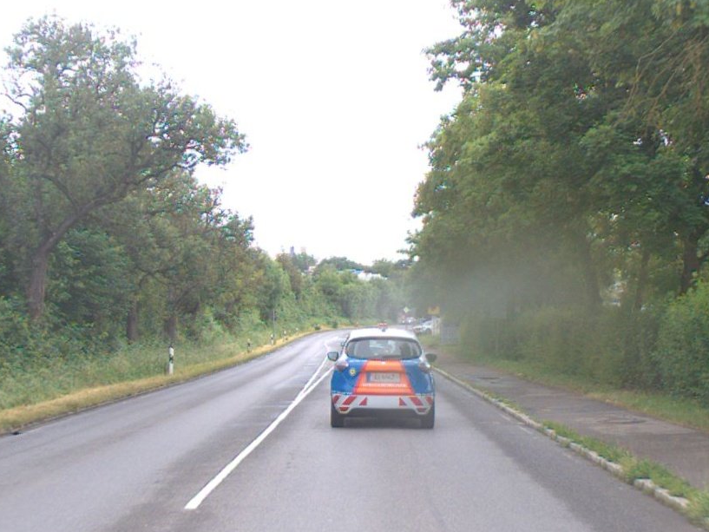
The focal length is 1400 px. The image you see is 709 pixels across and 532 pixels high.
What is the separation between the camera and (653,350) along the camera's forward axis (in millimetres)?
31563

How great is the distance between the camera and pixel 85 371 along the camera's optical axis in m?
43.1

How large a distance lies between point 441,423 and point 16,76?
1026 inches

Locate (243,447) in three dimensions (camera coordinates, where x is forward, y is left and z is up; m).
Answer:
(18.20, 1.44, -2.25)

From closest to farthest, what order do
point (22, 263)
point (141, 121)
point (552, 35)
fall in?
point (552, 35) → point (141, 121) → point (22, 263)

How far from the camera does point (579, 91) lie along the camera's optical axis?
38.6 m

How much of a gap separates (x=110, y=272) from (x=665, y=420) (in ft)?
102

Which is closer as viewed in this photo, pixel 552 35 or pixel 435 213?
pixel 552 35

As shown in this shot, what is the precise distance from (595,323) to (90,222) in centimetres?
1615

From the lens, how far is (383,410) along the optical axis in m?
21.8

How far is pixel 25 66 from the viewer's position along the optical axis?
143ft

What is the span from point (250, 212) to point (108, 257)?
24.5 metres

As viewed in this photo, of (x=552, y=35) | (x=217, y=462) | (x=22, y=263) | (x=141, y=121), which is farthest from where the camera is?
(x=22, y=263)

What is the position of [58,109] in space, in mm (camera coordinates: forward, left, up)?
(39698, 8266, 4154)

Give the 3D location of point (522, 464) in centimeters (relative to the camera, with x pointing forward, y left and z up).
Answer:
(1608, -195, -219)

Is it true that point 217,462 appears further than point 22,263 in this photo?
No

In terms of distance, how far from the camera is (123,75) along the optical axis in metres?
42.8

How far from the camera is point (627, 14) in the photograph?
19.8m

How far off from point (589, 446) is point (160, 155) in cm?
2673

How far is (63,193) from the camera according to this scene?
145 feet

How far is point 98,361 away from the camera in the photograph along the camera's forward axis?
143 ft

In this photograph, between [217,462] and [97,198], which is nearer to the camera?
[217,462]

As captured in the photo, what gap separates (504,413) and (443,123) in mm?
37035
